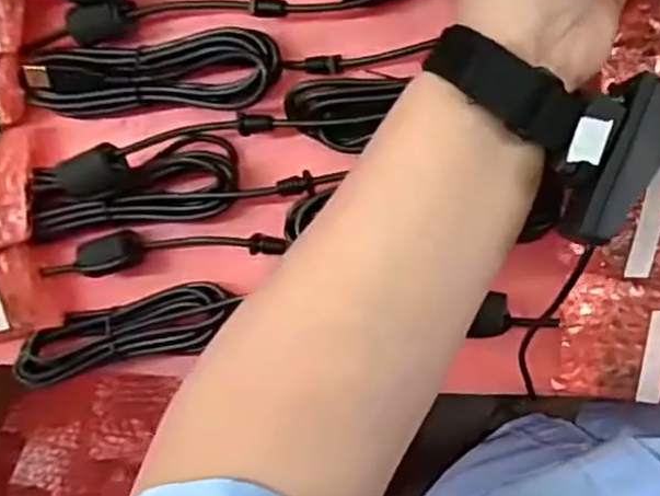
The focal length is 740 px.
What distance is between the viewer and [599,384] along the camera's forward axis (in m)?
0.366

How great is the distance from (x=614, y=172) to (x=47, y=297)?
0.346m

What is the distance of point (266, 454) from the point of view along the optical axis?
0.985ft

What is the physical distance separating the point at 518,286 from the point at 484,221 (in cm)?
10.3

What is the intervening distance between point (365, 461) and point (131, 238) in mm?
218

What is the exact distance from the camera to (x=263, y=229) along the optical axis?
43.5 cm

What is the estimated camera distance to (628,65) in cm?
34.8

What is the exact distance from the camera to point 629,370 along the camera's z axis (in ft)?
1.178

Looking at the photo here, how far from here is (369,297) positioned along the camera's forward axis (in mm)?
290

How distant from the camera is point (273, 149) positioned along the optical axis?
0.428 meters

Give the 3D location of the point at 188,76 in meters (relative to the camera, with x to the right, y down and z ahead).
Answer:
(-0.071, -0.093, 0.438)

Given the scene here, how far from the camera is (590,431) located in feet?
1.538

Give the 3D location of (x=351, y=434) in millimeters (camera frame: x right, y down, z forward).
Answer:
(10, 73, 297)

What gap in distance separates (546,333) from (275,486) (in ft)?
0.515

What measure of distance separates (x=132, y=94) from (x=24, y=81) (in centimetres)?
6.1

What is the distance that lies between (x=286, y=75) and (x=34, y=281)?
0.191 m

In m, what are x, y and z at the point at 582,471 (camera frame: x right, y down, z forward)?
(0.122, 0.108, 0.341)

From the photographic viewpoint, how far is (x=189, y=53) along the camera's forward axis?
42.9 cm
